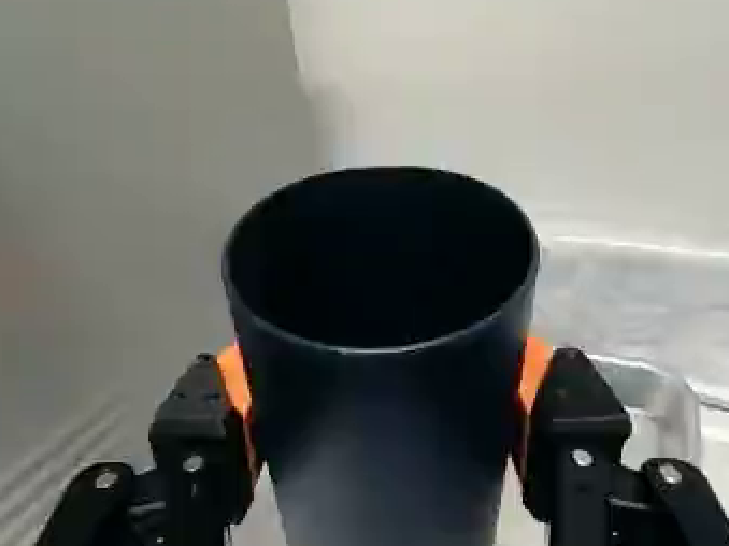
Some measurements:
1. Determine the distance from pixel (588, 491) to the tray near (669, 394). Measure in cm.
21.6 cm
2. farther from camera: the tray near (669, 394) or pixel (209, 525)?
the tray near (669, 394)
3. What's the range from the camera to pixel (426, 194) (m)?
0.141 m
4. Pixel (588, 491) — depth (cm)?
11.5 cm
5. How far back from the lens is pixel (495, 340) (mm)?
96 mm
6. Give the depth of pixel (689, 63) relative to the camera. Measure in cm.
27.1 cm
